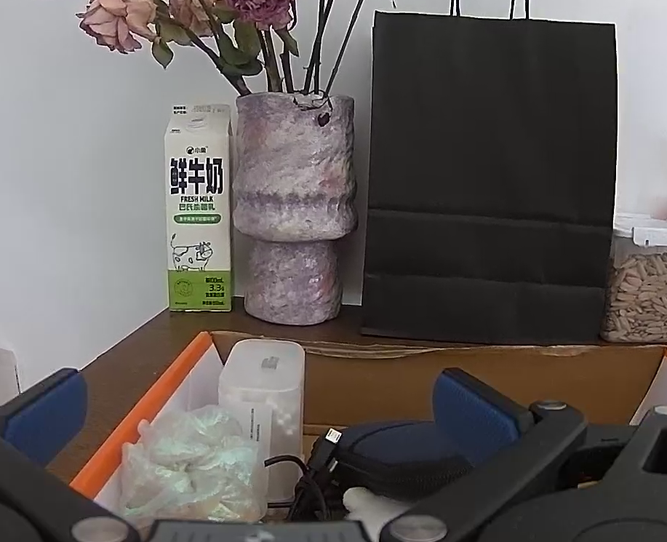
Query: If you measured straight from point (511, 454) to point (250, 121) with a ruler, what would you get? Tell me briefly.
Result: They're about 50.0 centimetres apart.
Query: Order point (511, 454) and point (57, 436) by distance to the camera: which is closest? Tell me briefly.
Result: Point (511, 454) is closer to the camera.
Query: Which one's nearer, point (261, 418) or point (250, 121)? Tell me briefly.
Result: Point (261, 418) is in front.
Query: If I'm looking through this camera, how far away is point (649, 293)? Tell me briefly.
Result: Around 51.7 centimetres.
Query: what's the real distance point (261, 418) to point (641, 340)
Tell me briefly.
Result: About 46.9 centimetres.
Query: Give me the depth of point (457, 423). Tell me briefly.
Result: I'd say 12.9 centimetres.
